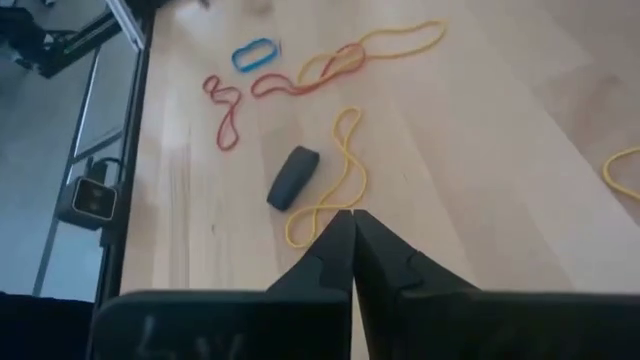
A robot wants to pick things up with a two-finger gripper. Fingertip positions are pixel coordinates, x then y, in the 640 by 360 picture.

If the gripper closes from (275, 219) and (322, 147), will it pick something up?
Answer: Yes

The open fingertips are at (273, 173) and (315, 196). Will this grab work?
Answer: Yes

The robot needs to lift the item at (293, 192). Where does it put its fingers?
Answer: [[274, 168], [321, 192]]

